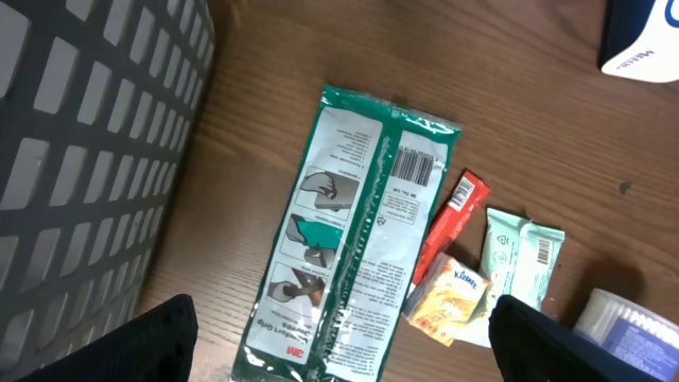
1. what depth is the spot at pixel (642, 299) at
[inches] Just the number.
14.5
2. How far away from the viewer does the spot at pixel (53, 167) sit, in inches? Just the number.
5.2
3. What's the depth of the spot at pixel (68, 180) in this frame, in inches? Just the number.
5.6
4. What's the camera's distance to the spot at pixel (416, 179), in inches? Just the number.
12.9
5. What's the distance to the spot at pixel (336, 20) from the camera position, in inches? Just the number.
13.5
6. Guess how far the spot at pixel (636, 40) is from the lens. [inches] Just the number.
12.5
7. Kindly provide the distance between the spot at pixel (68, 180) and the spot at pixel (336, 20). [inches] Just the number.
11.1
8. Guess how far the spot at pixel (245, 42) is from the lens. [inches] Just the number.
13.2
